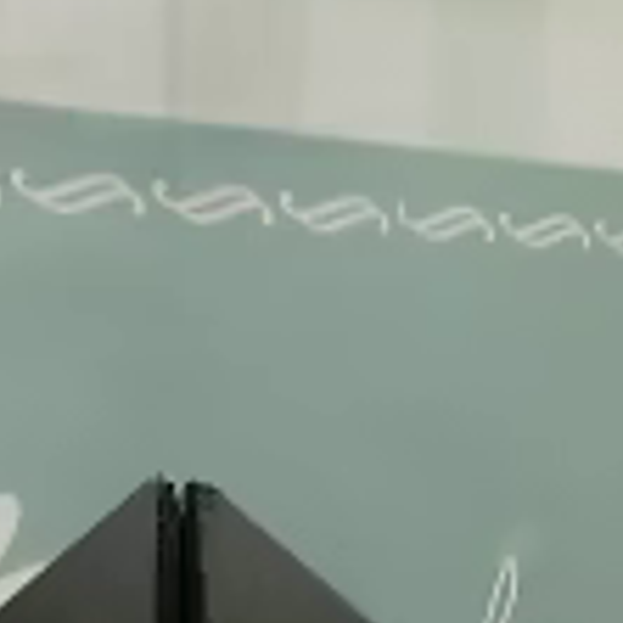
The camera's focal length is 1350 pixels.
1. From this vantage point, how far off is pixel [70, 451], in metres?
0.298 metres
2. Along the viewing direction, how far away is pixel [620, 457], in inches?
15.4 inches
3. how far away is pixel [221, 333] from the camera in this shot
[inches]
12.6 inches
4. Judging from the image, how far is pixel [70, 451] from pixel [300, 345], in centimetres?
6.6 centimetres
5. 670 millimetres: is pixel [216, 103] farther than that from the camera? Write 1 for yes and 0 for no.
0
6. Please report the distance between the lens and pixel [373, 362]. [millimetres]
345 millimetres
